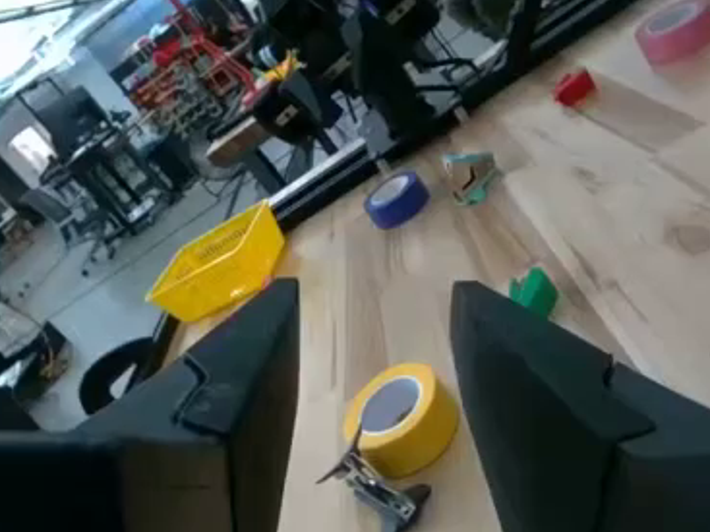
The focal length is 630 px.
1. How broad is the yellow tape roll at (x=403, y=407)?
Somewhere near 2.2 inches.
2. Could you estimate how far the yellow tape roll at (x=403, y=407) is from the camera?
Looks like 13.8 inches.
